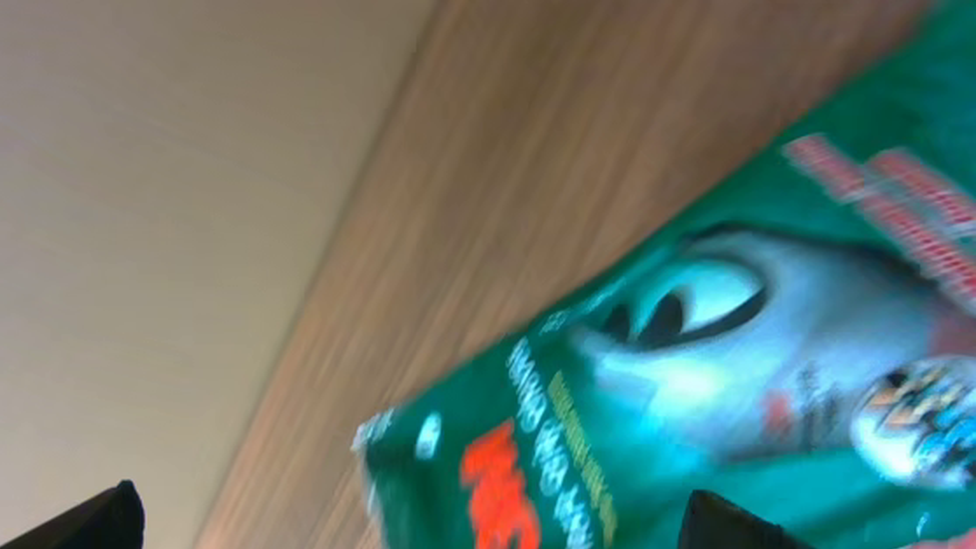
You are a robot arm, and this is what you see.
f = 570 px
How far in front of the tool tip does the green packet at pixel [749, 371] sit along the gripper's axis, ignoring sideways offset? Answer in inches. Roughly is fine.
3
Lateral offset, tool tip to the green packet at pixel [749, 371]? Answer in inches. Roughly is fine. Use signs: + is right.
4
